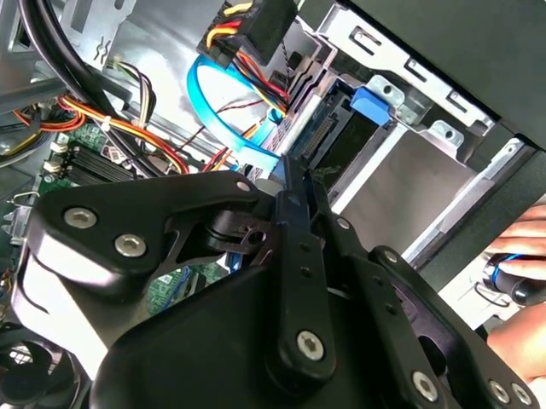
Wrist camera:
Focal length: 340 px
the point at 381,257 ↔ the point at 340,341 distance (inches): 1.7
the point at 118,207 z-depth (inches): 3.1
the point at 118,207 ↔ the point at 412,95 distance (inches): 4.8
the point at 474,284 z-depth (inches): 15.3
